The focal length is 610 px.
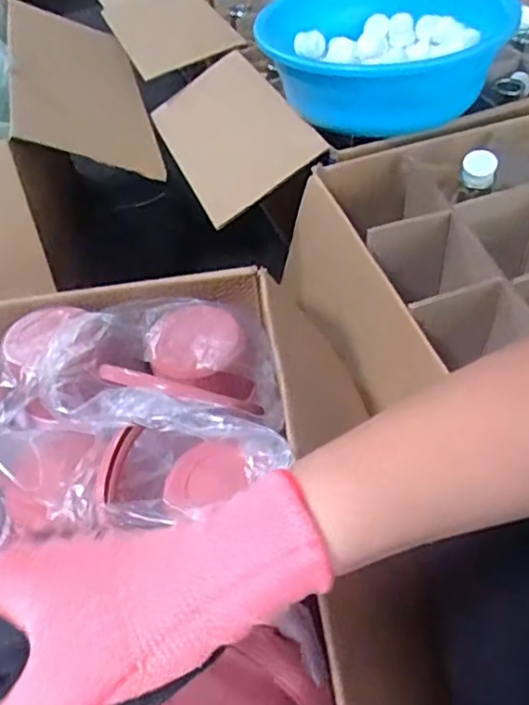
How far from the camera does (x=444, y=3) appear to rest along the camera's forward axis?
0.988 m

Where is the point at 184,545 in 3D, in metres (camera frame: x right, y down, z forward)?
(-0.027, 0.065, 0.205)

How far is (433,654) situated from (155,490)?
0.864 ft

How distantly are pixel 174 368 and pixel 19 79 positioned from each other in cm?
72.5

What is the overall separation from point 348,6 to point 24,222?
644 mm

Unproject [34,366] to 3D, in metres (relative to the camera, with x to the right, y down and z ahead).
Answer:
(-0.224, 0.014, 0.599)

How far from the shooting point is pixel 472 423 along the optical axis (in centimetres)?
22.7

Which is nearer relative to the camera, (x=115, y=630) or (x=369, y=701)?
(x=115, y=630)

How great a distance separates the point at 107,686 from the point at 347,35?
1067mm

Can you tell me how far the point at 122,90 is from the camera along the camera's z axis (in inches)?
45.01

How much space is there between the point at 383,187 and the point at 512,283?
0.297 meters

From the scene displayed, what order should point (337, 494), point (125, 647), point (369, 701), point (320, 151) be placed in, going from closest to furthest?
point (125, 647) < point (337, 494) < point (369, 701) < point (320, 151)

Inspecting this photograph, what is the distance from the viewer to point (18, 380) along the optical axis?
600 millimetres

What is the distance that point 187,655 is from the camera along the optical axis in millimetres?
192

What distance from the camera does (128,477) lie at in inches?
21.15

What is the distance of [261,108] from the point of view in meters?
1.042

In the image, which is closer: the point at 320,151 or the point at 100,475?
the point at 100,475

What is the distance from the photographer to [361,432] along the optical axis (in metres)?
0.238

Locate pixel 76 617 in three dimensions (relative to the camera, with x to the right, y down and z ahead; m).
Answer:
(-0.057, 0.081, 0.187)

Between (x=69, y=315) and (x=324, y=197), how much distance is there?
372 millimetres

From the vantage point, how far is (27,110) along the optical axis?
103.8cm

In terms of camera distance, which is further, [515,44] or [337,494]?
[515,44]

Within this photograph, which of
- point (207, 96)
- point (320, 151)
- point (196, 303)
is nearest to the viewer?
point (196, 303)
